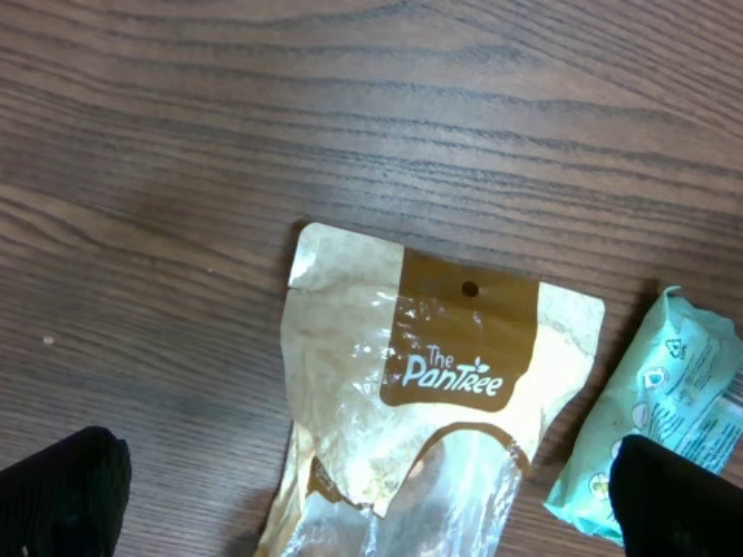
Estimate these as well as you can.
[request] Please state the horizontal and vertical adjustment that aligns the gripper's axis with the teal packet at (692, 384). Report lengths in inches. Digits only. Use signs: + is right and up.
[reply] 6.1, -3.0
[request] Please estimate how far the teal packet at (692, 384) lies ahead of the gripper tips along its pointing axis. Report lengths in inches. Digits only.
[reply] 4.7
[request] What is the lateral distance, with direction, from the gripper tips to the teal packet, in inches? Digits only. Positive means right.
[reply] 6.1
